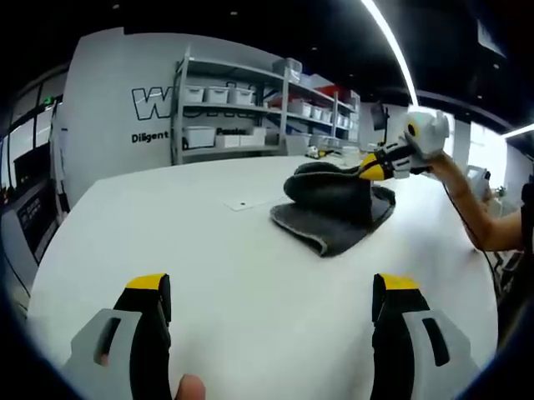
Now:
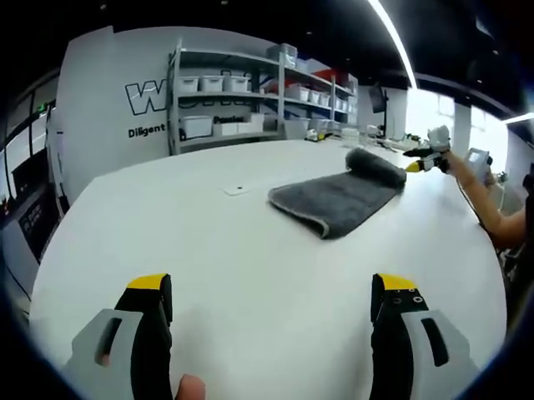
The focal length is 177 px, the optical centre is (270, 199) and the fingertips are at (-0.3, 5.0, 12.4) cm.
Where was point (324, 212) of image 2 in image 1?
[323, 231]
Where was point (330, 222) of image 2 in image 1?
[329, 241]
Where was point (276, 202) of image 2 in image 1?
[278, 220]
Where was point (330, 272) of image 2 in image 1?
[328, 287]
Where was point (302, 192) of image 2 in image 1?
[302, 211]
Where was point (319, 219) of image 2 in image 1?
[318, 238]
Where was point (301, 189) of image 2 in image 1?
[302, 207]
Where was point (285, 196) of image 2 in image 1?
[287, 214]
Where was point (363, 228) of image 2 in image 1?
[360, 246]
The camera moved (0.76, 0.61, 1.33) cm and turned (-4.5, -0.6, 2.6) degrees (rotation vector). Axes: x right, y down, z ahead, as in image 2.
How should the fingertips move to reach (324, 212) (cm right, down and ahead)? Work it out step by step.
In image 1: (323, 231)
Lens distortion: small
With the camera's turn undone = (323, 231) rotated by (4.5, 0.6, -2.6) degrees = (326, 214)
Shift in x = 326 - 324 = 2 px, too small to triangulate
Estimated depth: about 26.4 cm
Right of the camera: about 8.4 cm
Down from the camera: about 1.9 cm
From the fingertips = (right, down, depth) - fingertips = (8.4, 1.9, 26.4) - (-0.3, 5.0, 12.4) = (8.7, -3.1, 14.0) cm
Between the fingers? no
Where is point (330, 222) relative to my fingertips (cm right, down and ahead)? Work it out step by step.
In image 1: (329, 241)
Lens distortion: small
With the camera's turn undone = (329, 241) rotated by (4.5, 0.6, -2.6) degrees = (332, 224)
Shift in x = 332 - 330 = 2 px, too small to triangulate
Estimated depth: about 23.1 cm
Right of the camera: about 8.3 cm
Down from the camera: about 3.2 cm
From the fingertips = (right, down, depth) - fingertips = (8.3, 3.2, 23.1) - (-0.3, 5.0, 12.4) = (8.6, -1.8, 10.7) cm
Between the fingers? no
